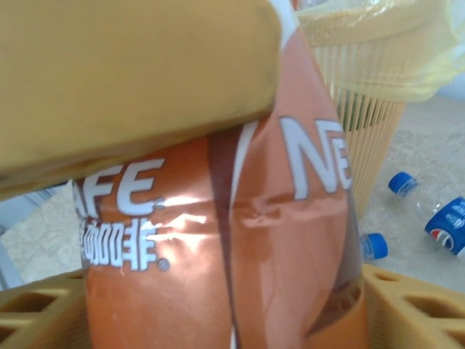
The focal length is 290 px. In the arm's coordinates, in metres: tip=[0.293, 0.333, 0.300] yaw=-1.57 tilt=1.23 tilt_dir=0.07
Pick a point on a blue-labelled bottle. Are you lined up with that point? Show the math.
Blue-labelled bottle: at (441, 225)
Going straight down, the gripper lands at: (232, 276)
Gap right in the picture ≈ 0.196 m
Gap up in the picture ≈ 0.142 m
Picture right, in the arm's axes = (cos(yaw), sin(yaw)) = (cos(-1.57), sin(-1.57)) = (0.001, -1.000)
Picture up, in the arm's axes = (-sin(yaw), cos(yaw)) = (1.000, 0.001)
Move = gap right * picture right + gap up * picture up = 0.196 * (0.001, -1.000) + 0.142 * (1.000, 0.001) = (0.142, -0.196) m
New position = tip + move = (0.293, 0.333) + (0.142, -0.196) = (0.435, 0.137) m
Distance to move = sqrt(0.142^2 + (-0.196)^2) = 0.242 m
Lined up (within 0.02 m)? 0.242 >= 0.02, so no
